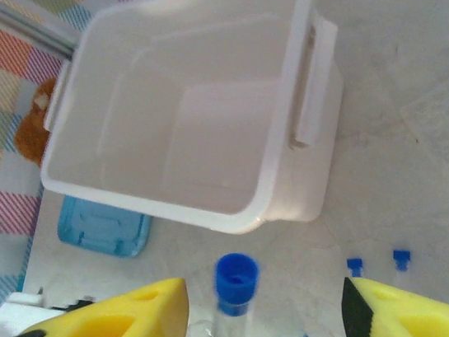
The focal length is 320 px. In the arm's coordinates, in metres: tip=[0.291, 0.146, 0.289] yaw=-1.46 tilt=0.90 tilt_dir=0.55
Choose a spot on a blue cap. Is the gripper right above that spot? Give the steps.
Blue cap: pixel (401, 255)
Going straight down, the gripper lands at: (396, 285)
Offset right in the picture ≈ 0.010 m
Offset up in the picture ≈ 0.028 m
Picture right, in the arm's axes = (cos(yaw), sin(yaw)) = (cos(-1.46), sin(-1.46)) = (0.111, -0.994)
Picture up, in the arm's axes = (-sin(yaw), cos(yaw)) = (0.994, 0.111)
Move = offset right × picture right + offset up × picture up = 0.010 × (0.111, -0.994) + 0.028 × (0.994, 0.111) = (0.029, -0.007) m
New position = tip + move = (0.291, 0.146) + (0.029, -0.007) = (0.320, 0.139) m
Distance to move = √(0.029² + (-0.007)²) = 0.030 m
Lined up (within 0.02 m)? 0.030 ≥ 0.02, so no
